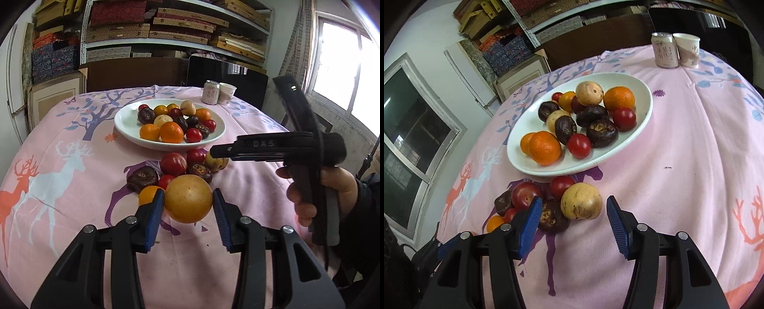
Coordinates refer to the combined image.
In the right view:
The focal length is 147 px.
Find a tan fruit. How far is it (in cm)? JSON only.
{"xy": [580, 204], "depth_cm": 12.5}
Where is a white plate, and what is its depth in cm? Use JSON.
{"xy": [644, 112], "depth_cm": 16.0}
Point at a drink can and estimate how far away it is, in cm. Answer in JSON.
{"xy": [663, 53], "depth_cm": 22.4}
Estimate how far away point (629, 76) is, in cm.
21.9
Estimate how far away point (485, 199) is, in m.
0.243
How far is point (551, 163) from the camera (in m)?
0.192
